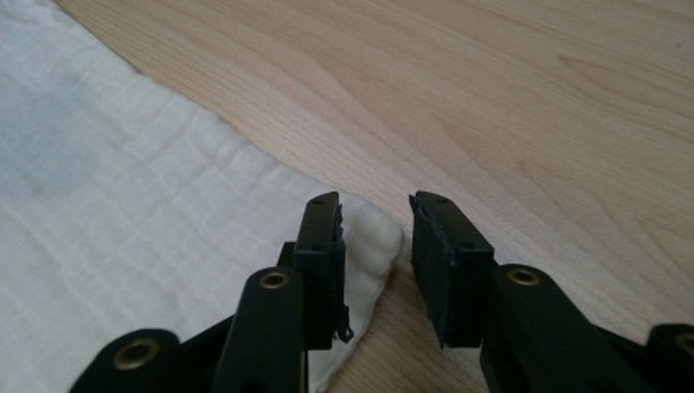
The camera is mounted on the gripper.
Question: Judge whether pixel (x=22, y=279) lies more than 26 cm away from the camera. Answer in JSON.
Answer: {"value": false}

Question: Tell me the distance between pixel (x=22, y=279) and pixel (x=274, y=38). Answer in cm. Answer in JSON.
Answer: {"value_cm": 13.8}

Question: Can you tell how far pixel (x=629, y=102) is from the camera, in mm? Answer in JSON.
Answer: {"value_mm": 139}

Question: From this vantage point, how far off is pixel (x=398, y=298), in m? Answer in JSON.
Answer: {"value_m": 0.109}

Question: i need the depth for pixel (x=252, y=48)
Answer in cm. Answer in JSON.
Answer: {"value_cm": 16.5}

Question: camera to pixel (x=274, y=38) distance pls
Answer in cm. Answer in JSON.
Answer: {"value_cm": 16.6}

